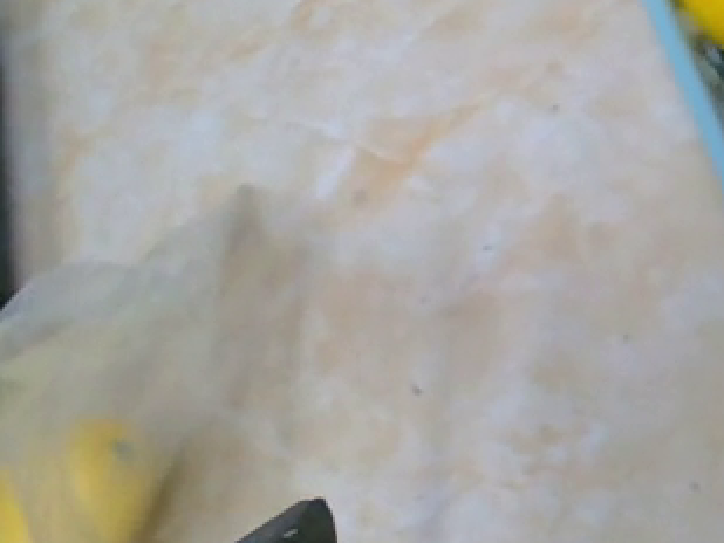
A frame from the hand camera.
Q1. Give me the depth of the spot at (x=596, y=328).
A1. 32.6 cm

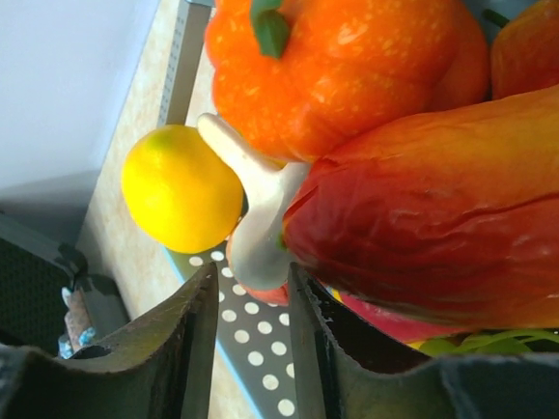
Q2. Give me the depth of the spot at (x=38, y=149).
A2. 57.4 cm

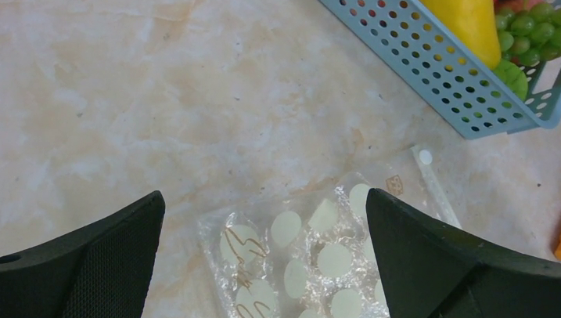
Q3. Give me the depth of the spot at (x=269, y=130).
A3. 31.1 cm

